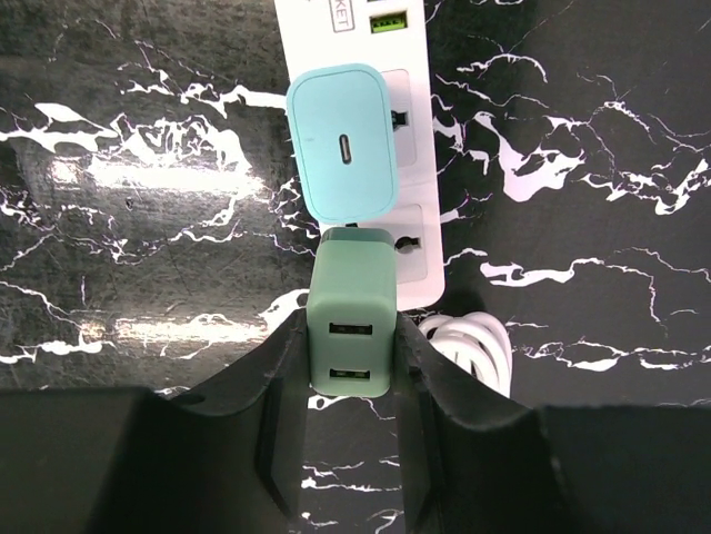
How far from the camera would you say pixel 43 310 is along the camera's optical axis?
8.21 inches

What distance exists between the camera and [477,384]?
0.290 feet

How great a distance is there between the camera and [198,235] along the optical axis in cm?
20.0

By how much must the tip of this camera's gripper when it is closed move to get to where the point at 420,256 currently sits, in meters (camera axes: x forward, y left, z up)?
(0.032, -0.028, 0.025)

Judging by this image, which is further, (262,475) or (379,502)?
(379,502)

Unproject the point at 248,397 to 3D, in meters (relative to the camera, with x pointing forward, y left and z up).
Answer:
(0.077, 0.020, -0.023)

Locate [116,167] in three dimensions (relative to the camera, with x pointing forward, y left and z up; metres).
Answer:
(0.184, 0.103, 0.044)

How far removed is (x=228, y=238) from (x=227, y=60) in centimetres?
7.6

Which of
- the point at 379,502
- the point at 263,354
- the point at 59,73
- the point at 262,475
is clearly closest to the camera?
the point at 262,475

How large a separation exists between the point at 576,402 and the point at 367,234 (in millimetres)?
200

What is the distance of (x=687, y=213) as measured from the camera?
220 millimetres

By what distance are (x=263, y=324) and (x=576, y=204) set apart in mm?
167

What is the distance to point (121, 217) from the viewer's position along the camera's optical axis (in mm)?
193

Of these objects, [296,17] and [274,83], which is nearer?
[296,17]

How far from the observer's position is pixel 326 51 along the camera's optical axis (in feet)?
0.478

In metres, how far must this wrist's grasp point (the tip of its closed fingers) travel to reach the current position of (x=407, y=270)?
0.046

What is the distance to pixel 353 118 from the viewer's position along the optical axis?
4.58 inches

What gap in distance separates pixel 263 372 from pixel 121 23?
152 millimetres

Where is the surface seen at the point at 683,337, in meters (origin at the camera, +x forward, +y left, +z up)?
(0.256, -0.195, -0.040)

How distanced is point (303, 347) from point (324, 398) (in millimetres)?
130

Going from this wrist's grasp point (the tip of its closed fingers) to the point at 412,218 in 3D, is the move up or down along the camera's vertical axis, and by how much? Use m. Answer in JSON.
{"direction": "up", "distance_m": 0.040}

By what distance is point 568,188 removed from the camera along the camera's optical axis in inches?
8.19

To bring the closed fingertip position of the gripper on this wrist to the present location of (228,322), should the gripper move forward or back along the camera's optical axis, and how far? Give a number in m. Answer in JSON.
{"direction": "forward", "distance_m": 0.071}

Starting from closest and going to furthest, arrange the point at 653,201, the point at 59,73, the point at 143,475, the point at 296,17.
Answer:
the point at 143,475, the point at 296,17, the point at 59,73, the point at 653,201

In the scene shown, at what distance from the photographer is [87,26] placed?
161 millimetres

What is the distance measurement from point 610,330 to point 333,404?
0.542 feet
